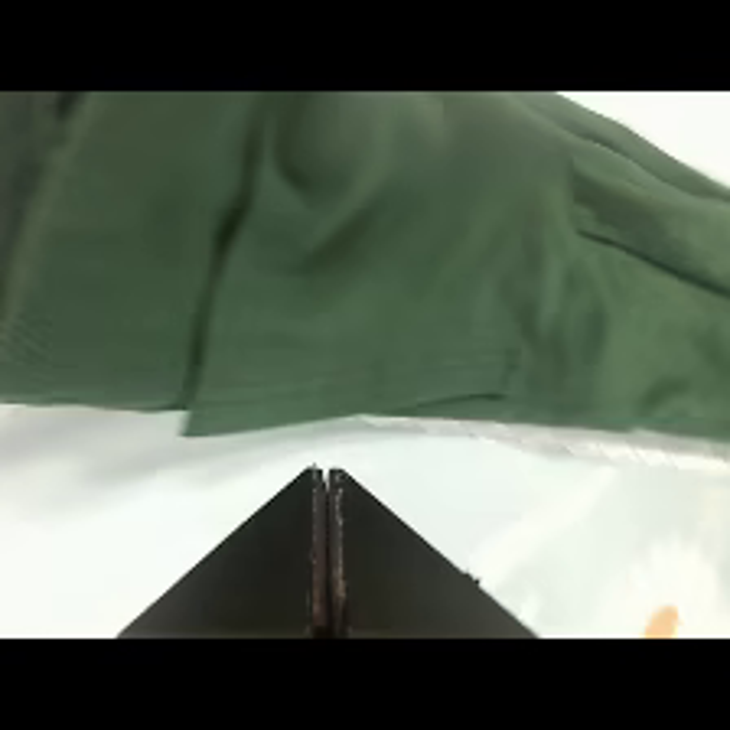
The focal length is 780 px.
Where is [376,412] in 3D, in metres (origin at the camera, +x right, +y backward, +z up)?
(0.016, -0.336, -0.015)

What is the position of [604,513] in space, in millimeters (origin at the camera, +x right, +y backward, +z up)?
(152, -450, -78)

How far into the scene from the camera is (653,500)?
0.47 m

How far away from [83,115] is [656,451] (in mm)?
373

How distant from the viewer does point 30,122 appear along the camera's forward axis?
0.24 m

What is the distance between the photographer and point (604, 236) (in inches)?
15.37

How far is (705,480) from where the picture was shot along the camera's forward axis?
503 millimetres

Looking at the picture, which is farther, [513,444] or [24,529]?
[513,444]

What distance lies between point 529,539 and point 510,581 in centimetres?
2.5

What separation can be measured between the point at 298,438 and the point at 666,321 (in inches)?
8.53

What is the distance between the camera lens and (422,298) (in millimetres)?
331

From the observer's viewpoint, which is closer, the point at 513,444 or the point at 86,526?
the point at 86,526

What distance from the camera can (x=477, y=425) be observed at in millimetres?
385

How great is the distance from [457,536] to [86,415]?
19.6 centimetres

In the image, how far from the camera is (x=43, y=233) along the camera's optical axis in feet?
0.81

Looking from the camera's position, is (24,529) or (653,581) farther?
(653,581)

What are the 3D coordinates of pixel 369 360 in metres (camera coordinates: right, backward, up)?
(0.012, -0.321, 0.007)

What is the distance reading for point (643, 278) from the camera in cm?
40.7

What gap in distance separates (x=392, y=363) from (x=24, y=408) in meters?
0.14

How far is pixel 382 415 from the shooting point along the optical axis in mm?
346

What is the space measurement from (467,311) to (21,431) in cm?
18.9
